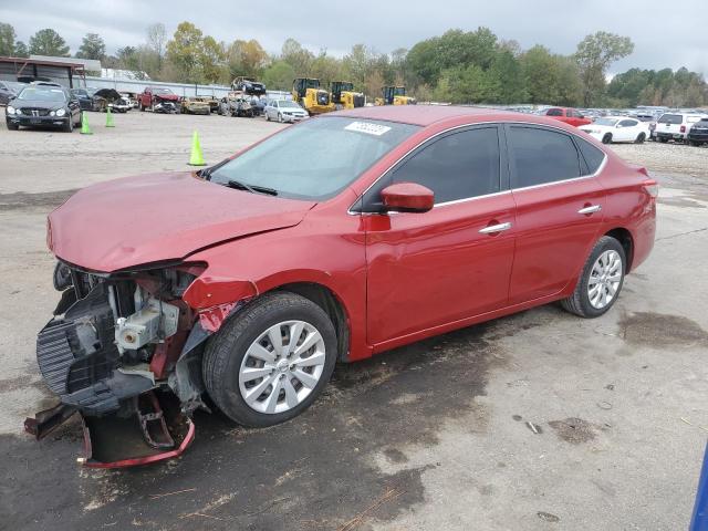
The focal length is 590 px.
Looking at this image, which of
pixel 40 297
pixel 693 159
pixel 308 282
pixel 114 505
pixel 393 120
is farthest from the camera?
pixel 693 159

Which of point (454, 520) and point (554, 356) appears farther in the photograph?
point (554, 356)

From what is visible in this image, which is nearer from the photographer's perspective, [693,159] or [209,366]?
[209,366]

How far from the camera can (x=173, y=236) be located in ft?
9.31

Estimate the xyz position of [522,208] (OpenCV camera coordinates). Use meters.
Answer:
(1.17, -0.40, 4.08)

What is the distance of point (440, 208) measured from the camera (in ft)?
12.0

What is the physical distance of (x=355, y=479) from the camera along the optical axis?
2832 mm

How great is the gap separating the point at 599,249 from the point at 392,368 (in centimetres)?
209

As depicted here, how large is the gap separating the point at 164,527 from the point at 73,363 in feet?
3.25

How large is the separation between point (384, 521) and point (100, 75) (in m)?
74.7

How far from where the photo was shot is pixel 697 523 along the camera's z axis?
1.69 meters

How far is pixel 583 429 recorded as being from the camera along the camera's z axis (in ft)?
11.1

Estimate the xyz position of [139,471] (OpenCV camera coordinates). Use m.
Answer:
(-1.03, 0.99, 2.82)

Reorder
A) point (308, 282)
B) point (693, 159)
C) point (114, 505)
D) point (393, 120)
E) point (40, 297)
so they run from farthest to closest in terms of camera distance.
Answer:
point (693, 159), point (40, 297), point (393, 120), point (308, 282), point (114, 505)

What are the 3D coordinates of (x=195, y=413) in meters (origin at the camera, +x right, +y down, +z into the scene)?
(-0.90, 0.84, 3.34)

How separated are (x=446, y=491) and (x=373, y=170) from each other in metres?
1.79

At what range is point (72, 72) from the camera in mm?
40656

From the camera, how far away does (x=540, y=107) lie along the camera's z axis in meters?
39.9

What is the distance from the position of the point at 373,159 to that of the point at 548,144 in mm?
1661

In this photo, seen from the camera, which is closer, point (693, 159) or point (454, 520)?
point (454, 520)

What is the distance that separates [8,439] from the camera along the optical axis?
119 inches

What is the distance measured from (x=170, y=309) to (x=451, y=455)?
1.62m

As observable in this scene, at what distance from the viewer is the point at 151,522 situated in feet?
8.18
